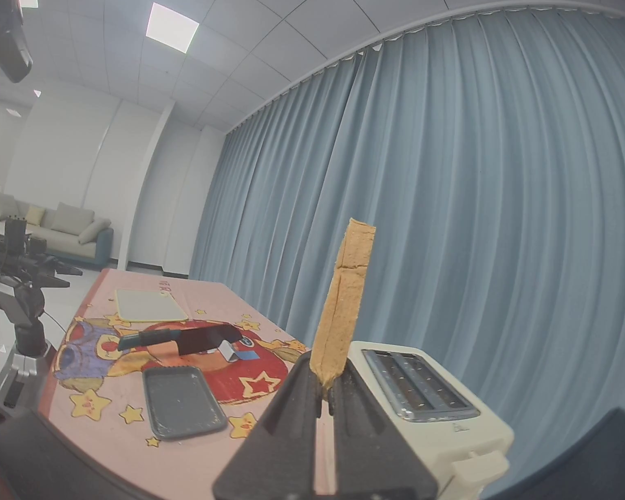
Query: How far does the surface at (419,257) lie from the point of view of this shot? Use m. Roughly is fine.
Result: About 0.87 m.
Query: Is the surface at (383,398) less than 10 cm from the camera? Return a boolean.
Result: False
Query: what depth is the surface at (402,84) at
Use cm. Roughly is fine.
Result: About 106 cm.
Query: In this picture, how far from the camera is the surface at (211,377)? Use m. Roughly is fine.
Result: About 0.35 m.
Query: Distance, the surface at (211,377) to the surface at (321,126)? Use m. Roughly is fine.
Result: About 1.73 m.
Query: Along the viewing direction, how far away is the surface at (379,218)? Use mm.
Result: About 1038 mm.
